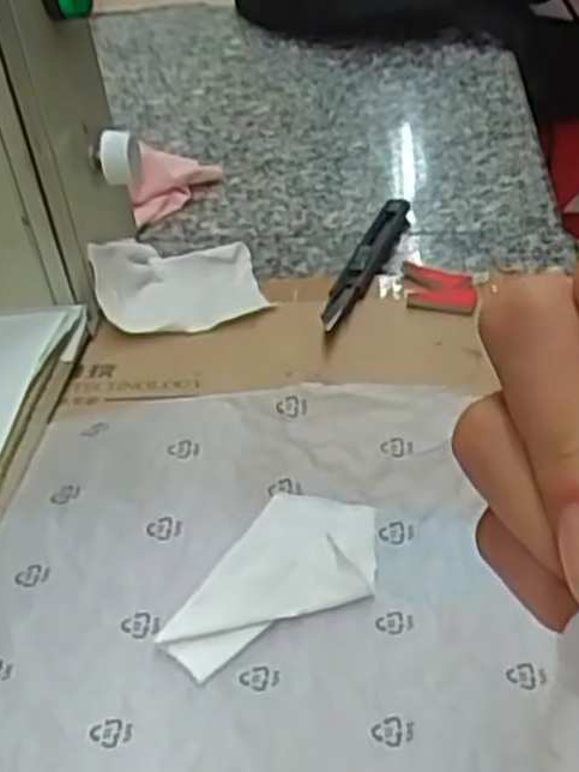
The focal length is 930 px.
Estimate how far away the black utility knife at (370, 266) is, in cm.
49.8
